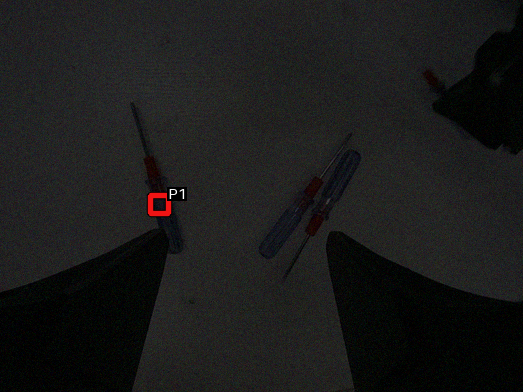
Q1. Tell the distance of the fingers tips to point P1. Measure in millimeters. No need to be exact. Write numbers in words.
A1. One hundred ninety-four millimetres

